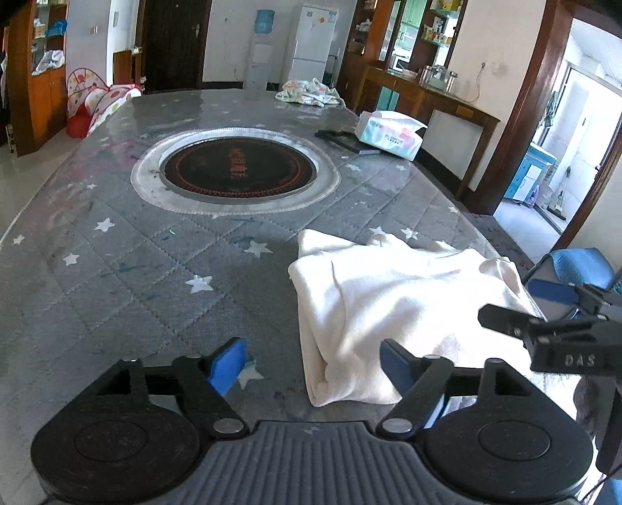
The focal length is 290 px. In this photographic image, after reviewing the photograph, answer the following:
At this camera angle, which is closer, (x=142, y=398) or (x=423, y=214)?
(x=142, y=398)

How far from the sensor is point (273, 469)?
47 mm

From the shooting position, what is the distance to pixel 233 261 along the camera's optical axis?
0.261 metres

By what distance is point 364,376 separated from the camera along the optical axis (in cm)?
16.8

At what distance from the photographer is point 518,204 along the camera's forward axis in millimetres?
2520

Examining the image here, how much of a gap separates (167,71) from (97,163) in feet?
13.750

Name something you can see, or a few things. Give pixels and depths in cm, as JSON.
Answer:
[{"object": "round black cooktop", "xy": [237, 167], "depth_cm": 40.0}, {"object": "white garment", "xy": [397, 303], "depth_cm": 22.6}, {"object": "tissue pack", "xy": [389, 134], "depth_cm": 50.6}, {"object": "grey star-patterned table", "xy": [128, 268], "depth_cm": 22.9}]

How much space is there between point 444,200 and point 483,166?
6.216 feet

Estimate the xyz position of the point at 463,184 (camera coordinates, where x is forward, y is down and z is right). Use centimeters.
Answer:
(202.8, -71.0, 120.6)

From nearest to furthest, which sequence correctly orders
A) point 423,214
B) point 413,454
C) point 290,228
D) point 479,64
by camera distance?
1. point 413,454
2. point 290,228
3. point 423,214
4. point 479,64

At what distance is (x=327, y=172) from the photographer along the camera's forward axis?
43.0cm

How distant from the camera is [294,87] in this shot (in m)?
0.769

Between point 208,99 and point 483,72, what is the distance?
7.064 feet

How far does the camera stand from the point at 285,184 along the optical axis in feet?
1.268

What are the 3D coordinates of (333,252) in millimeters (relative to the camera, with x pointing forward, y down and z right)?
(255, -18, 18)

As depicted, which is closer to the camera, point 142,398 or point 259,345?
point 142,398

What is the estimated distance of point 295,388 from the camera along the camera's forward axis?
0.188 m

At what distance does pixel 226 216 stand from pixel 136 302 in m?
0.143
